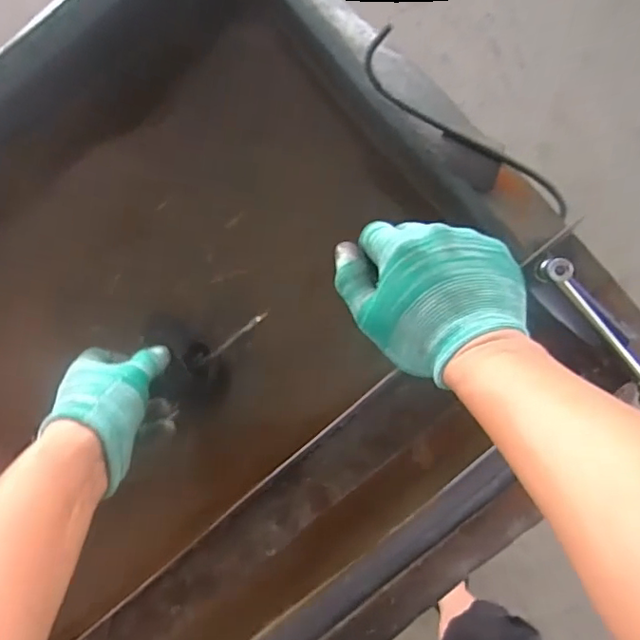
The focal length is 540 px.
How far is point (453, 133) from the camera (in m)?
0.400
